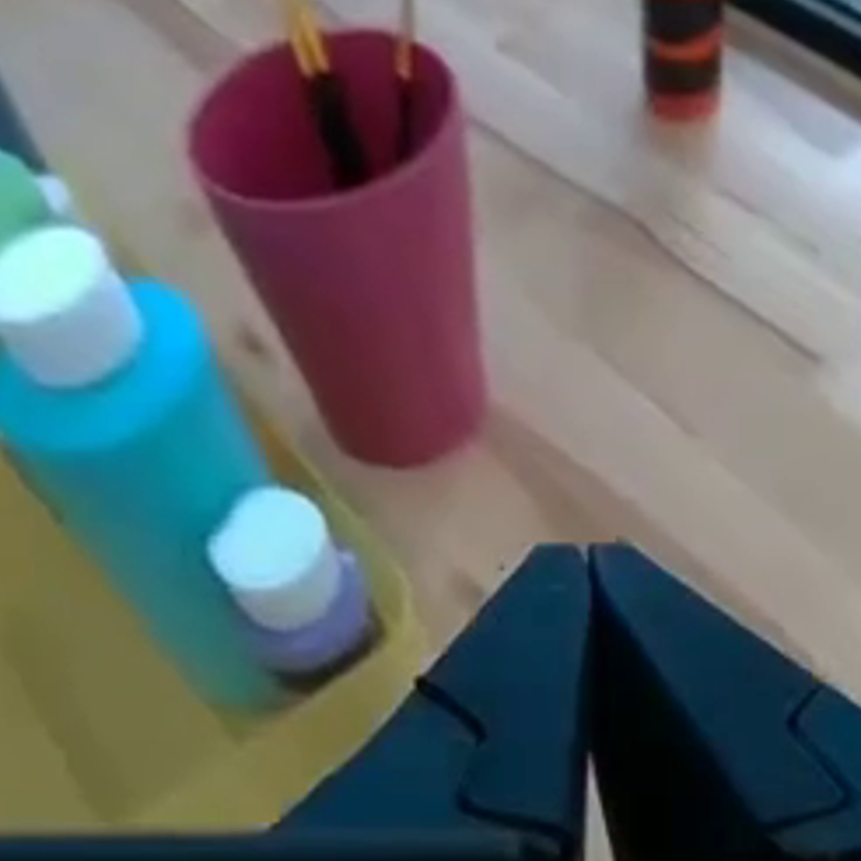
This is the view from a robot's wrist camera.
Scanning this image right to left, as in Arabic, would you reach the white cap at (57, 295) after or before the centre?
after
Starting from the centre of the picture, which direction leads away from the white cap at (57, 295), left or right?
right
